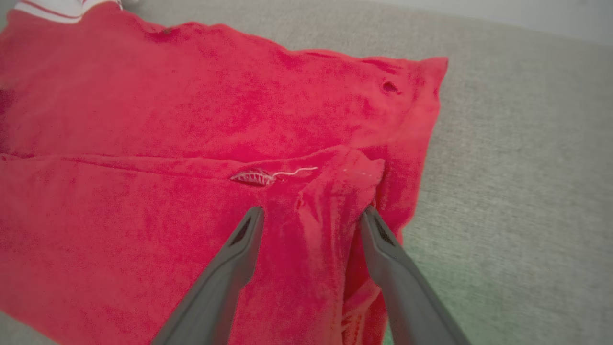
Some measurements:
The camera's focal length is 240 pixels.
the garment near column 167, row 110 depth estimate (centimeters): 16
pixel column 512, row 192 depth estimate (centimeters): 13
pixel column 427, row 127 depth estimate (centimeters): 13
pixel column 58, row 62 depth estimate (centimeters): 19
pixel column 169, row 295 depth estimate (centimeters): 11
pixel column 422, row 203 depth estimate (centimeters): 13
